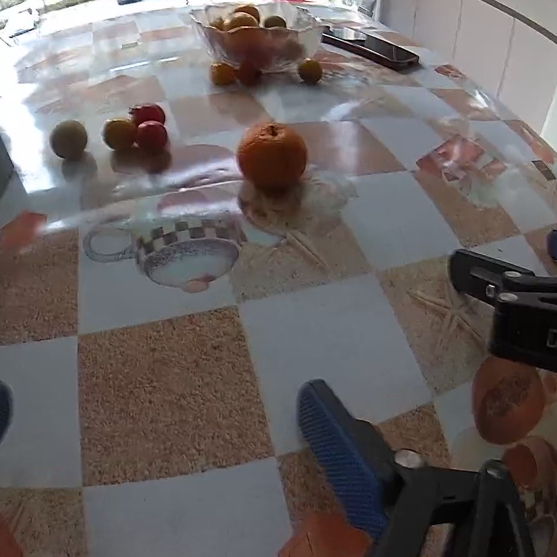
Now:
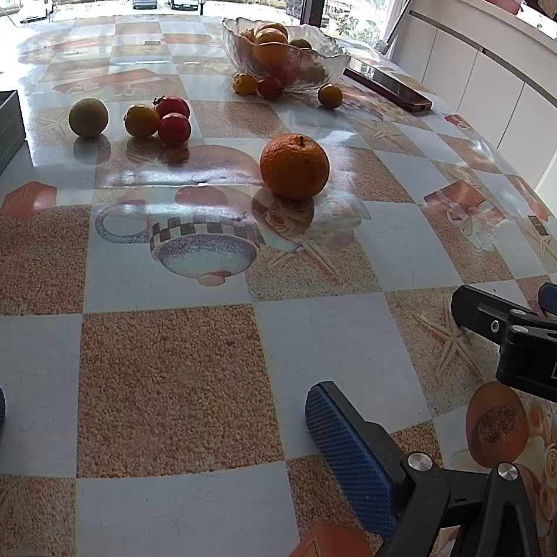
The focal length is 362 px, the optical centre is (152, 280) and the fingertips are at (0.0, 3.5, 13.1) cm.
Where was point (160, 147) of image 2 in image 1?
[142, 156]
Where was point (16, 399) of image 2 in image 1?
[25, 418]
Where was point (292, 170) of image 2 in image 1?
[268, 161]
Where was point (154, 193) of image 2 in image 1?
[138, 205]
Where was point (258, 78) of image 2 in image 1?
[234, 65]
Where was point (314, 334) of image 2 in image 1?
[301, 328]
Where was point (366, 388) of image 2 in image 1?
[359, 375]
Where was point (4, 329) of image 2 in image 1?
[10, 357]
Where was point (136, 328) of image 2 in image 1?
[127, 343]
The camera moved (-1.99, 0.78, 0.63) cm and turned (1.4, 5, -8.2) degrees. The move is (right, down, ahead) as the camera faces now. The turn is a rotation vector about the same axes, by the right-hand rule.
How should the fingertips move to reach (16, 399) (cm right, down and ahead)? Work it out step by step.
Same point in image 1: (25, 418)
Lens distortion: too large to triangulate
Estimated depth ≈ 11.2 cm
Right of the camera ≈ -4.6 cm
Down from the camera ≈ 4.0 cm
Offset = (right, down, depth) − fingertips = (-4.6, 4.0, 11.2) − (0.0, 3.5, 13.1) = (-4.6, 0.5, -1.9) cm
Between the fingers? maybe
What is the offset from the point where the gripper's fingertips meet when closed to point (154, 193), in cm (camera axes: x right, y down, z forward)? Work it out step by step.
Same point in image 1: (138, 205)
Lens distortion: small
Corrected for the turn = (138, 205) rotated by (-1.4, -5, 8.2) degrees = (117, 210)
Shift in x = 117 − 154 = -37 px
Pixels from centre = 117 − 152 = -35 px
Depth = (focal length × move right − pixels from centre × move ahead) / shift = (362 × (-1.99) − (-35) × 0.63) / (-37) = (-720.38 − (-22.05)) / (-37) = -698.33 / (-37) = 18.9 cm
Right of the camera = (x − centre x) × depth / focal length = (154 − 152) × 18.9 / 362 = 0.1 cm
Down from the camera = (y − centre y) × depth / focal length = (193 − 280) × 18.9 / 362 = -4.5 cm
Offset = (right, down, depth) − fingertips = (0.1, -4.5, 18.9) − (0.0, 3.5, 13.1) = (0.1, -8.0, 5.8) cm
Between the fingers? no
